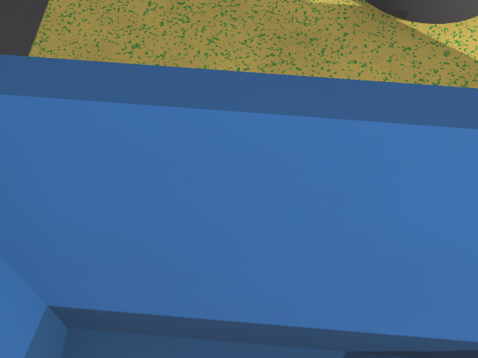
The surface at (244, 74) lies at a distance from the surface at (154, 353) of about 9 in.
Comparing the surface at (444, 324) and the surface at (421, 11), the more distant object is the surface at (421, 11).
From where the picture was taken, the surface at (216, 101) is about 5 in away.
The distance from the camera to the surface at (244, 74) is 5 in.
The surface at (154, 353) has a depth from the camera of 13 in.
Out of the surface at (59, 44) and the surface at (357, 333), the one further from the camera is the surface at (59, 44).
